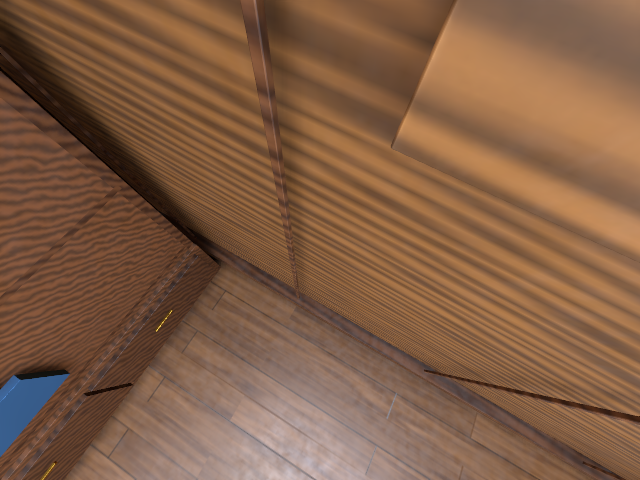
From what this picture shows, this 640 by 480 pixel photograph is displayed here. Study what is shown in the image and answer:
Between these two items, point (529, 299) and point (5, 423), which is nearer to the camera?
point (529, 299)

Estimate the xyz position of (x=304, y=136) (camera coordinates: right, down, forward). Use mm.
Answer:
(-22, -146, 364)

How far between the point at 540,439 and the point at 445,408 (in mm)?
453

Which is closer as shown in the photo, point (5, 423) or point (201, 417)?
point (5, 423)

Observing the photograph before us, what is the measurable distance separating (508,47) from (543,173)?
0.069m

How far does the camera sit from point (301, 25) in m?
0.238

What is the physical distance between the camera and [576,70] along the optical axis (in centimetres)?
9.8

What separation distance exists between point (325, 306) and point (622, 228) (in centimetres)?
145.8

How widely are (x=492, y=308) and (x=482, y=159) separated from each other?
472 mm

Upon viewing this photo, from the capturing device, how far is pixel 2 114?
0.516 m

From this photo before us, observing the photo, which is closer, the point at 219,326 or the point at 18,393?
the point at 18,393

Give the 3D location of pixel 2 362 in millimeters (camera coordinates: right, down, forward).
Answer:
(-922, 356, 751)

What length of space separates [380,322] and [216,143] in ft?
3.135

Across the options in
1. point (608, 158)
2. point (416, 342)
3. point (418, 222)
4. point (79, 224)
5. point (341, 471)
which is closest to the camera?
point (608, 158)

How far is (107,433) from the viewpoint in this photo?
4.439 ft

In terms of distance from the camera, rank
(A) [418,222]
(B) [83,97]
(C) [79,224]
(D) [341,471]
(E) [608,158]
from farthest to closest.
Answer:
(D) [341,471] > (C) [79,224] > (B) [83,97] > (A) [418,222] > (E) [608,158]

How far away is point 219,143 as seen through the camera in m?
0.509

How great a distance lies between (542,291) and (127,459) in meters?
1.918

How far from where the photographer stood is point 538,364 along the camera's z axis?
0.626 metres

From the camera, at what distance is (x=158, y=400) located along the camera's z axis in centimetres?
141.8

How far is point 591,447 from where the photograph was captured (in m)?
1.088

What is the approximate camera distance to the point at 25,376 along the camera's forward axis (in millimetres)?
806

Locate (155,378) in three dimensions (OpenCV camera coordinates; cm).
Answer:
(-92.6, 78.0, 145.6)
